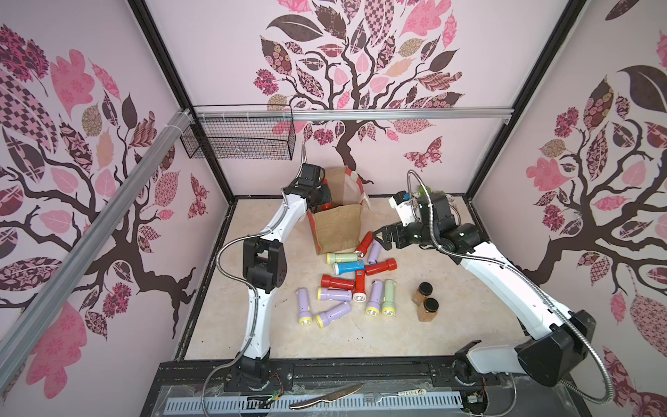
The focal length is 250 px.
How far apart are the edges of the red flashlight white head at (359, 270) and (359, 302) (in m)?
0.116
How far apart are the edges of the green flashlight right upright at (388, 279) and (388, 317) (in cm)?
12.6
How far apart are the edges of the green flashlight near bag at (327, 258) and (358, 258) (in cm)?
12.2
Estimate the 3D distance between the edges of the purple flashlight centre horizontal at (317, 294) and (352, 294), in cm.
12.2
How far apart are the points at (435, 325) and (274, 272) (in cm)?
58.8
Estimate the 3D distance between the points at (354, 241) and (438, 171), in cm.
54.2
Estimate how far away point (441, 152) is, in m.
1.124
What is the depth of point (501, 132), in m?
1.002
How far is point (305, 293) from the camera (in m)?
0.897
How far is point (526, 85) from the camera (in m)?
0.870
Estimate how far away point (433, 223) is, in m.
0.565
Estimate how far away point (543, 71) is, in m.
0.820
